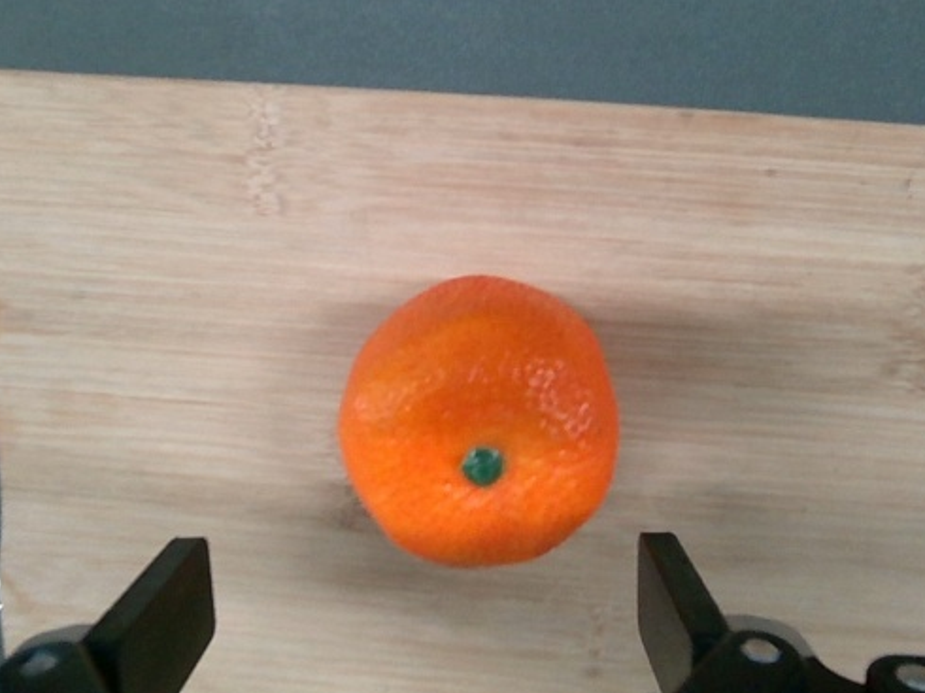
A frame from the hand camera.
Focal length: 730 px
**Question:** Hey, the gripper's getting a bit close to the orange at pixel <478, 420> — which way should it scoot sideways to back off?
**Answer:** left

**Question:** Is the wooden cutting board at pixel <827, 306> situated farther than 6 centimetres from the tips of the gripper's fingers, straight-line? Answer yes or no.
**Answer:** yes

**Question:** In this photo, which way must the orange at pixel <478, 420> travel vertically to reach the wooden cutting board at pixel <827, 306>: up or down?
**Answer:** up

